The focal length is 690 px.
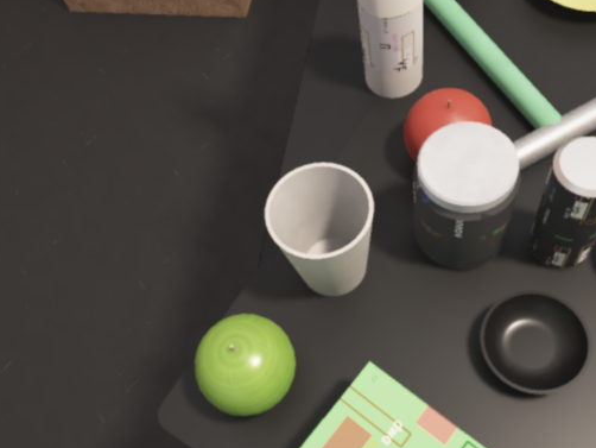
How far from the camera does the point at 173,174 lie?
166.3 cm

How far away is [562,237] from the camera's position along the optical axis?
555 mm

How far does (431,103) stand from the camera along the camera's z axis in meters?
0.623

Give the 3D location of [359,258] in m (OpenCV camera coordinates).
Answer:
(0.050, 0.028, 0.567)

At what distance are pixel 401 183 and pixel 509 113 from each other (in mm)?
134

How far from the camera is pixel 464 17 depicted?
726 millimetres

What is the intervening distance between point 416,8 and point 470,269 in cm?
24.1

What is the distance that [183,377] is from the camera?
61.5 cm

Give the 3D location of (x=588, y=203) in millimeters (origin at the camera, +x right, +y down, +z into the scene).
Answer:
(213, -15, 501)

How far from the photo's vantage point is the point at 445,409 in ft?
1.857

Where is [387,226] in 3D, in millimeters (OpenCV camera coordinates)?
(85, 2, 653)

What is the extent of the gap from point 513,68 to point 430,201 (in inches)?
8.91

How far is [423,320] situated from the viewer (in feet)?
1.984

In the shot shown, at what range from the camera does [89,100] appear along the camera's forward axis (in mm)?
1815

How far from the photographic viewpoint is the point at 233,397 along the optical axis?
21.08 inches
